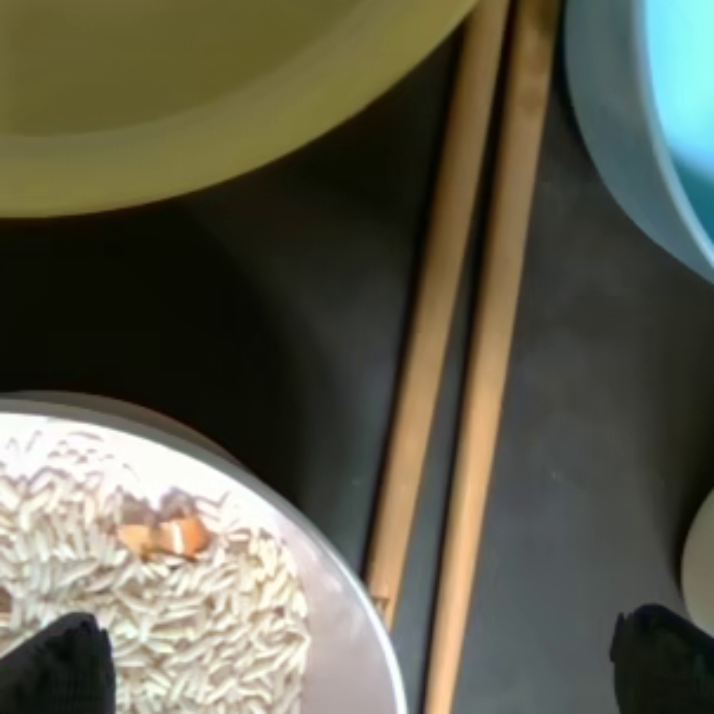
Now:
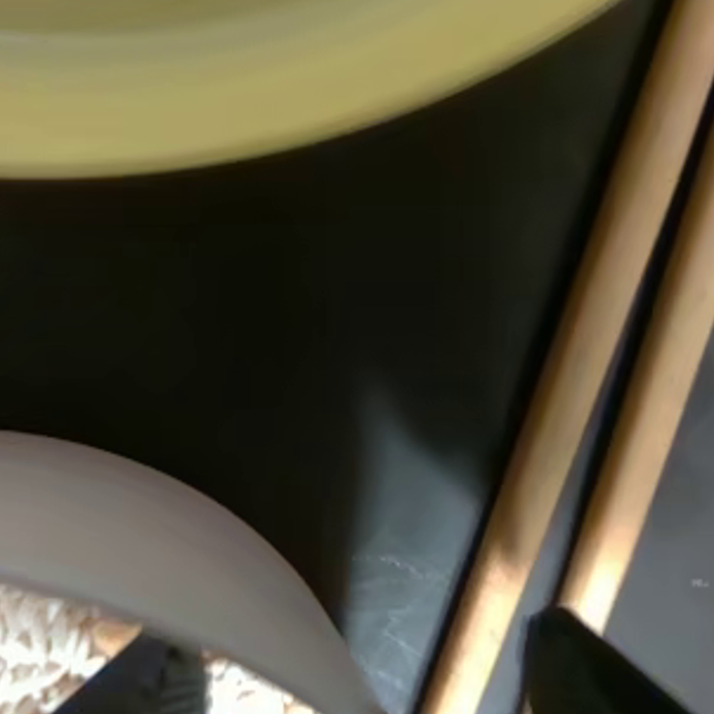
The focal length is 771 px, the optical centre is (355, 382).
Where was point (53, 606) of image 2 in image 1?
[87, 517]
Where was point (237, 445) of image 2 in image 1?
[207, 394]
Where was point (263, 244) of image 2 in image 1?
[210, 253]
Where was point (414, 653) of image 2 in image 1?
[351, 541]
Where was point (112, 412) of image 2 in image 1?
[119, 377]
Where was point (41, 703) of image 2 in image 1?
[84, 587]
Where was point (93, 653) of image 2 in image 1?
[119, 548]
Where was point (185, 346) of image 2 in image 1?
[165, 327]
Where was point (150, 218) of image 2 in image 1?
[134, 243]
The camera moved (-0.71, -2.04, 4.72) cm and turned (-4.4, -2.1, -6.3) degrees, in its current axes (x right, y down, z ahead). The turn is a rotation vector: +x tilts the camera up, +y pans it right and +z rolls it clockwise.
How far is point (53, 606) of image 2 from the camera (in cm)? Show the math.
In image 1: (87, 517)
Lens distortion: small
Corrected for the turn = (87, 517) rotated by (4.4, 2.1, 6.3) degrees = (111, 428)
Disparity in y = 428 - 606 = -178 px
Pixels from centre = 428 - 382 = 46 px
Depth = (focal length * move down - pixels from centre * move ahead) / disparity = (771 * (-2.04) - 46 * 4.72) / (-178) = (-1572.84 - 217.12) / (-178) = -1789.96 / (-178) = 10.1 cm
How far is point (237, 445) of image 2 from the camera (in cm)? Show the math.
In image 1: (207, 394)
Lens distortion: small
Corrected for the turn = (207, 394) rotated by (4.4, 2.1, 6.3) degrees = (239, 320)
Disparity in y = 320 - 445 = -125 px
Pixels from centre = 320 - 382 = -62 px
Depth = (focal length * move down - pixels from centre * move ahead) / disparity = (771 * (-2.04) - (-62) * 4.72) / (-125) = (-1572.84 - (-292.64)) / (-125) = -1280.2 / (-125) = 10.2 cm
